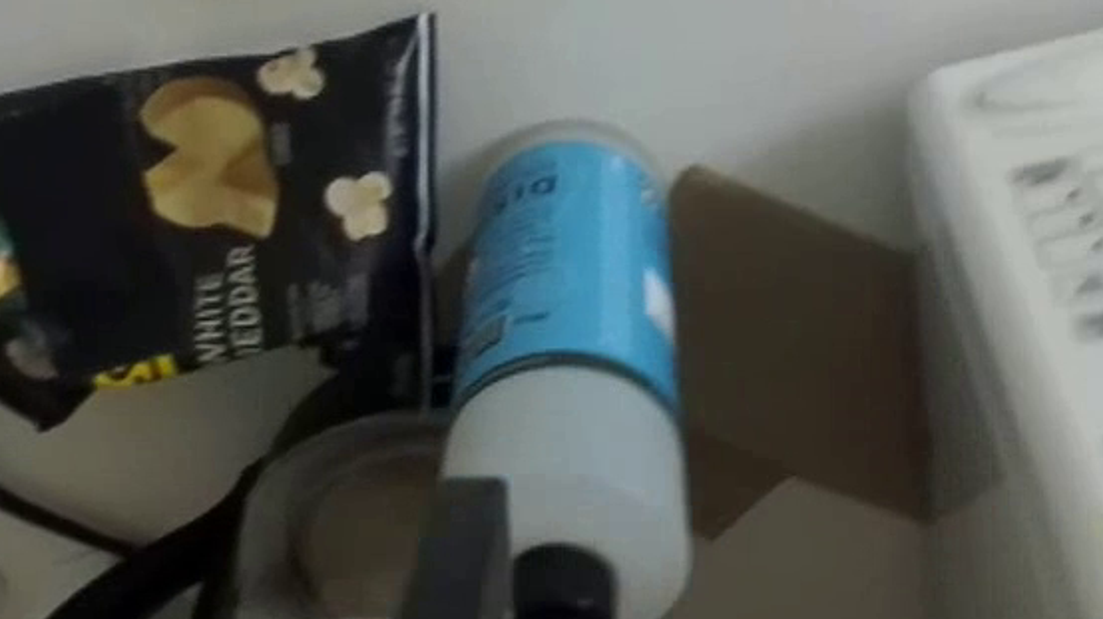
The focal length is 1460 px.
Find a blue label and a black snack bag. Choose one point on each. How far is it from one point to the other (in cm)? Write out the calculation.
Blue label: pixel (570, 255), depth ≈ 41.0 cm
Black snack bag: pixel (162, 219), depth ≈ 44.4 cm
Offset in the image plane ≈ 12.6 cm
Depth offset = 44.4 - 41.0 = 3.4 cm
Straight-line distance = √(offset in the image plane² + depth offset²) = √(12.6² + 3.4²) = 13.1 cm
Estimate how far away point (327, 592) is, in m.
0.471
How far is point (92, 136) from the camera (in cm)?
44.7
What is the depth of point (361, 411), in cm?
50.2
